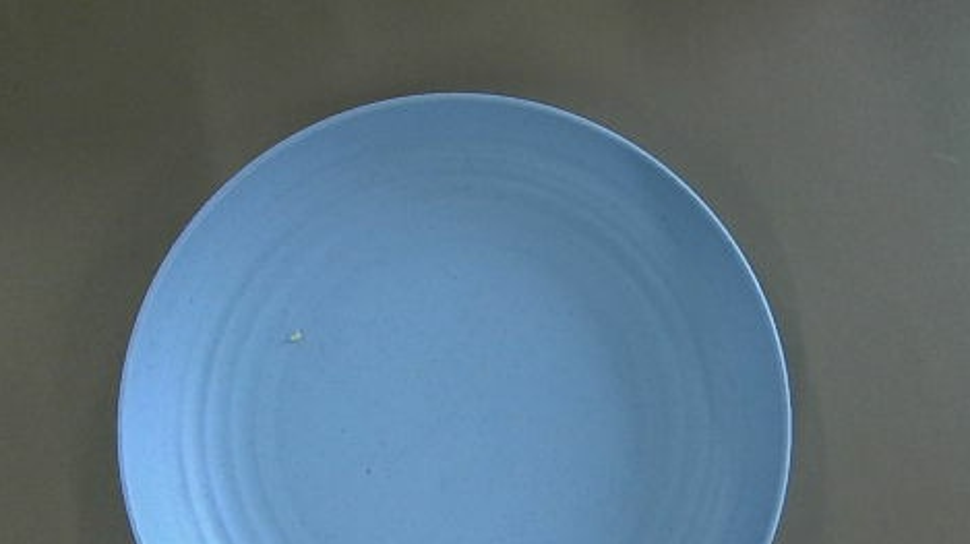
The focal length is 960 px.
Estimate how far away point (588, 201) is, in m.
0.353
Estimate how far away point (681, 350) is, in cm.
35.3
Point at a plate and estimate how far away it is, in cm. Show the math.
Pixel: (458, 427)
Endpoints: (118, 430), (791, 430)
Apparent size = 791 − 118 = 673 px
Real size ≈ 22.9 cm
Distance from the camera = focal length × real size / apparent size = 960 × 22.9 / 673 = 32.7 cm
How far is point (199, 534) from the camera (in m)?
0.329
